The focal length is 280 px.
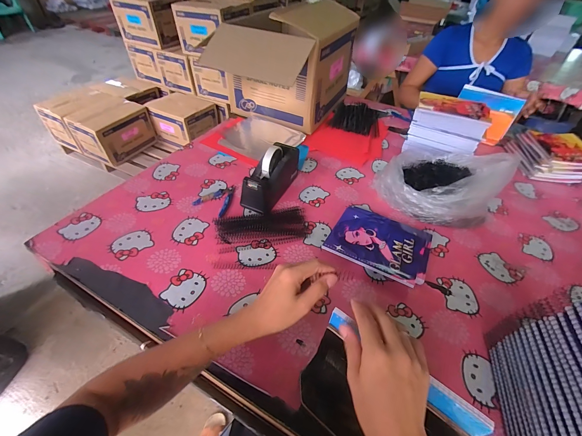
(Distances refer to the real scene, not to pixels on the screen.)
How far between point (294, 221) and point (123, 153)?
2134mm

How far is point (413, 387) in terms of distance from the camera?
0.271m

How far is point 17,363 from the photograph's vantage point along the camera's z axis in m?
1.175

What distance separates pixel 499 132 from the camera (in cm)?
102.5

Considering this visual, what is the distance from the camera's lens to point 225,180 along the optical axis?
0.803 metres

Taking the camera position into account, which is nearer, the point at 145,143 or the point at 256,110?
the point at 256,110

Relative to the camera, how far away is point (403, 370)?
0.897ft

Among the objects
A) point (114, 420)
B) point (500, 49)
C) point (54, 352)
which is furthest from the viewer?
point (54, 352)

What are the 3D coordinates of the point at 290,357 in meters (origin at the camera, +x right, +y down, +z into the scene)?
(-0.001, 0.235, 0.464)

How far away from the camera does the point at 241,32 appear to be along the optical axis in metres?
0.902

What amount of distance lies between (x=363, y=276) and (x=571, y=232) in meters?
0.613

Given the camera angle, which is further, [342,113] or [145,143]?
[145,143]

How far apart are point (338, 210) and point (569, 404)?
1.688 feet

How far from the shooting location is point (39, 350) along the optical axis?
1304 mm

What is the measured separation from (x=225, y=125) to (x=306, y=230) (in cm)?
57.9

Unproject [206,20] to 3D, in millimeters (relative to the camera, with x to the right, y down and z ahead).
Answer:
(-632, -1471, 2056)

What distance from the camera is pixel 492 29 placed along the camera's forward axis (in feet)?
3.553

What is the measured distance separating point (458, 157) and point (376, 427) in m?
0.785

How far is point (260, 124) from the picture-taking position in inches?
45.11

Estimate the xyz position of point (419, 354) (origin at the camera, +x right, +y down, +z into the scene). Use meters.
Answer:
(0.141, 0.150, 0.303)

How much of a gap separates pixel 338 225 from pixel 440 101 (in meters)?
0.564

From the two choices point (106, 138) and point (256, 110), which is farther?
point (106, 138)

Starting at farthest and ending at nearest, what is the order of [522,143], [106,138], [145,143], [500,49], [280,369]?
1. [145,143]
2. [106,138]
3. [500,49]
4. [522,143]
5. [280,369]
